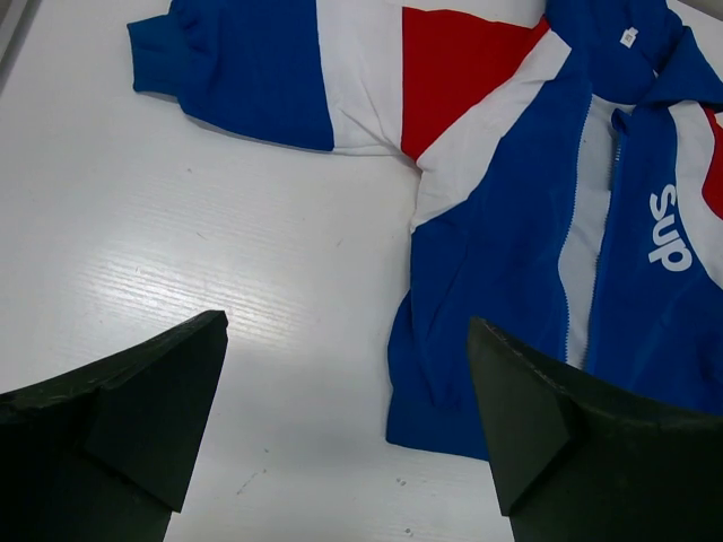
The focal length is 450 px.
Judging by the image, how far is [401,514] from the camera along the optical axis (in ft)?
1.224

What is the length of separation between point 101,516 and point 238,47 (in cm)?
38.5

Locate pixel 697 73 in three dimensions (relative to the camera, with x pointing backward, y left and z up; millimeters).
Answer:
(-474, -362, 217)

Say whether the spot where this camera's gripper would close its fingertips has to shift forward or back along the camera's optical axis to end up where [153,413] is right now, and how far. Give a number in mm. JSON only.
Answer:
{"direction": "back", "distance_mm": 50}

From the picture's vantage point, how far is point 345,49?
0.414m

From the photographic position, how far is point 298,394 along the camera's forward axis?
1.204ft

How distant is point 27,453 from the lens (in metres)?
0.063

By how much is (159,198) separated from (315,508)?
283mm

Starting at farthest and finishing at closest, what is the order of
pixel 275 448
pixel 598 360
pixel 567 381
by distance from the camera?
pixel 598 360
pixel 275 448
pixel 567 381

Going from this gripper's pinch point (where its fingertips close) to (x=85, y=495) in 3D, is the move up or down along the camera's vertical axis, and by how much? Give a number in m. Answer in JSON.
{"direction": "down", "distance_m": 0.021}

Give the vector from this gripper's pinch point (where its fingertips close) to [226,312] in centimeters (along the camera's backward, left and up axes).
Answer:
(-21.3, 10.4, -1.4)

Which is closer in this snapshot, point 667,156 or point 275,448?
point 275,448

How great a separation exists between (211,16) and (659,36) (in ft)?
1.537

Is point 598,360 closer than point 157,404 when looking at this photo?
No

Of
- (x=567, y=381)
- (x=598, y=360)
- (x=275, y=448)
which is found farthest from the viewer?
(x=598, y=360)

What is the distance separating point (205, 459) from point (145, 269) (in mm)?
157

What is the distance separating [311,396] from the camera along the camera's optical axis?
36.9 centimetres

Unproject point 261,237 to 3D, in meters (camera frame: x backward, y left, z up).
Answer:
(-0.379, 0.085, 0.032)

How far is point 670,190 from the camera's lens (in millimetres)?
462

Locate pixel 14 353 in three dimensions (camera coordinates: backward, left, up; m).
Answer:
(-0.322, 0.255, -0.058)

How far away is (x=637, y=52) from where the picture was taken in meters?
0.475

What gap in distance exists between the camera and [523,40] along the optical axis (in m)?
0.456

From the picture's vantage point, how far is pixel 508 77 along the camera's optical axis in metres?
0.442

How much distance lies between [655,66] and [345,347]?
0.461 m

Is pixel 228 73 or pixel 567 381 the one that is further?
pixel 228 73

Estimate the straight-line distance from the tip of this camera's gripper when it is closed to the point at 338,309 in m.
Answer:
0.237

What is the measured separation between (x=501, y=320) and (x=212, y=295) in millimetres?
251
